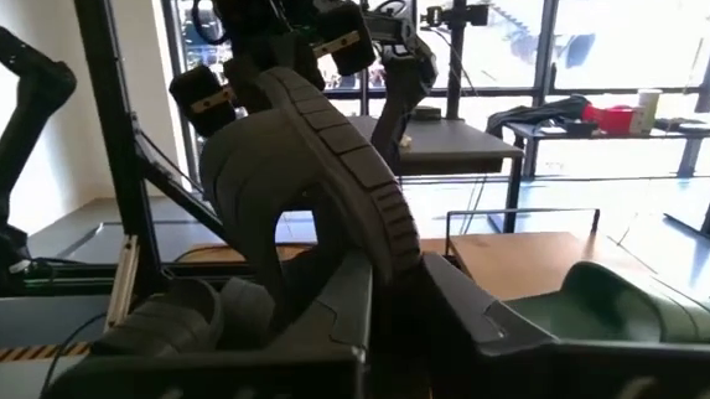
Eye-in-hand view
Is the spot at pixel [51, 164] more in the foreground than the spot at pixel [138, 242]? Return a boolean. False
Does the spot at pixel [366, 43] or the spot at pixel [159, 267] sit farther from the camera? spot at pixel [159, 267]
Distance of the spot at pixel [638, 165] relative to the spot at pixel [366, 43]? Measure in cm. Leave out the unit. 392.1
I'd like to know the distance between the spot at pixel [621, 43] and the spot at pixel [568, 236]. Measure in cm. Leave out the unit. 373.3
Depth to the spot at pixel [621, 43], please. Measure in cm. Leave out the unit. 338.3
